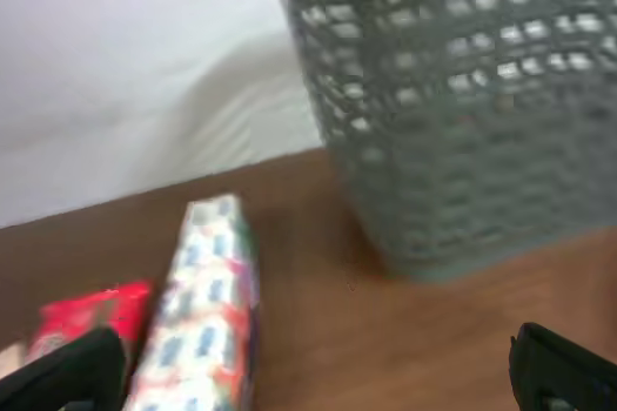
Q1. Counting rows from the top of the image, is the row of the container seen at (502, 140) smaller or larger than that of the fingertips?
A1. The row number is smaller for the container seen at (502, 140).

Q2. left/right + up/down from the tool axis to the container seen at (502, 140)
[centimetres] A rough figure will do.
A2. Adjust 12 cm to the right and 0 cm up.

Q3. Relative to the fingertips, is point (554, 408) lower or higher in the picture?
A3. In the picture, point (554, 408) appears lower than the fingertips.

